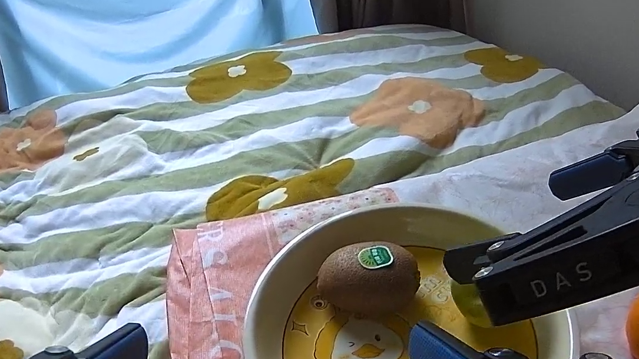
[INFO] the kiwi at column 357, row 280 aperture needed (centimeters): 4.5
[INFO] physical length of the kiwi at column 357, row 280 (centimeters): 6.3
[INFO] point-to-point distance the kiwi at column 357, row 280–the pink printed cloth at column 216, row 261 (centimeters): 11.5
